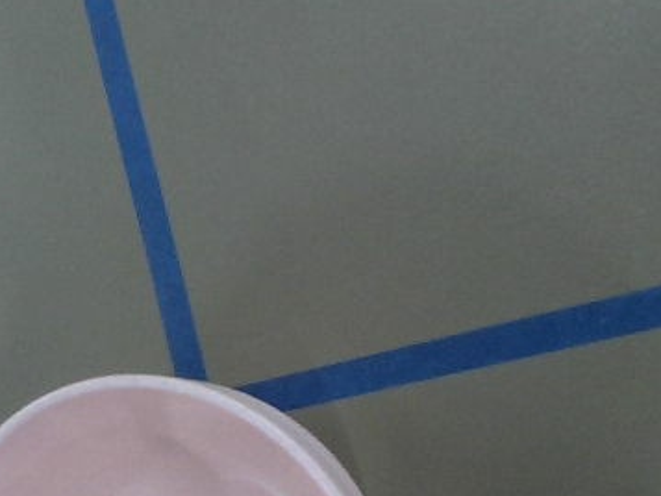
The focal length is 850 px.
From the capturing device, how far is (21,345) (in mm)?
265

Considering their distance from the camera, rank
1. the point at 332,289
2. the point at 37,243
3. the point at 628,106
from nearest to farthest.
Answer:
the point at 628,106 < the point at 332,289 < the point at 37,243

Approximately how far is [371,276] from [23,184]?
0.116 m

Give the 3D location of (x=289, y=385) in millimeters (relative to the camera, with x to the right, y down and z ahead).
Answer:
(-12, 39, 242)

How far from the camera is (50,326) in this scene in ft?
0.861

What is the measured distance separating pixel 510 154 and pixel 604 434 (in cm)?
7.4

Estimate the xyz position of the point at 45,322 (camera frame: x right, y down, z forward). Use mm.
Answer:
(-89, 23, 263)

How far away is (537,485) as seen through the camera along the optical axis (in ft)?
0.738

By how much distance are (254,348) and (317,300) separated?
0.077ft

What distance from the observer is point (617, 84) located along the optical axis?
219 millimetres

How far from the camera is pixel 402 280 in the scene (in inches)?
9.20

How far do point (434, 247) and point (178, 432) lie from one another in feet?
0.278

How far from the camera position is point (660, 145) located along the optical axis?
0.217m

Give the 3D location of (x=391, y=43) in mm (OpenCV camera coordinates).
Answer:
(17, -56, 234)

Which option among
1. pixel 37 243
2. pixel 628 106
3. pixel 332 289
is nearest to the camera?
pixel 628 106

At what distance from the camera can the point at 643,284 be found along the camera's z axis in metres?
0.218

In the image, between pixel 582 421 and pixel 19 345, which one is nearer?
pixel 582 421

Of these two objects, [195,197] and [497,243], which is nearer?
[497,243]

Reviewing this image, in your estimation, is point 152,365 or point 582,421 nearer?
point 582,421

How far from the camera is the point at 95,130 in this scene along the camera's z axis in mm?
259

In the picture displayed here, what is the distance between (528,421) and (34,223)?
6.23 inches

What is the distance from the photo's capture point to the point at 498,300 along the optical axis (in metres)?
0.227

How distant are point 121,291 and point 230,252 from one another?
0.123ft
